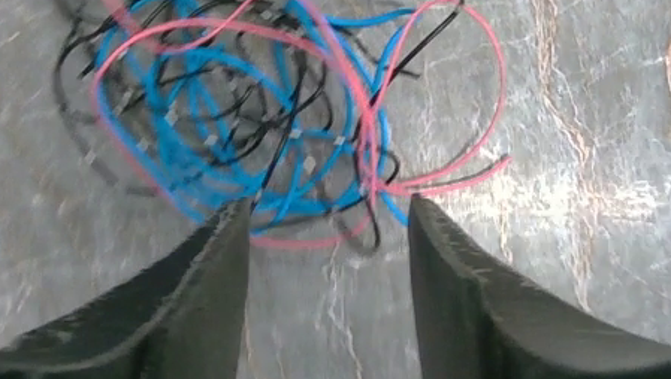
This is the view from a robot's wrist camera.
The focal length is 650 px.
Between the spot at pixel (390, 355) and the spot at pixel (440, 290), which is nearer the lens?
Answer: The spot at pixel (440, 290) is closer to the camera.
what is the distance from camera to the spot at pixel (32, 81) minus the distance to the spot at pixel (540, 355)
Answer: About 5.7 inches further away.
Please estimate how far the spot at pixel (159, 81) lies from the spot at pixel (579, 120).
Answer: 5.5 inches or so.
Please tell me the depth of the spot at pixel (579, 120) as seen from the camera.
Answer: Roughly 8.3 inches.
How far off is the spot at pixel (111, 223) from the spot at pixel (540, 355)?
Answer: Approximately 7.2 inches.
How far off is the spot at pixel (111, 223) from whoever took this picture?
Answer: Approximately 8.7 inches.
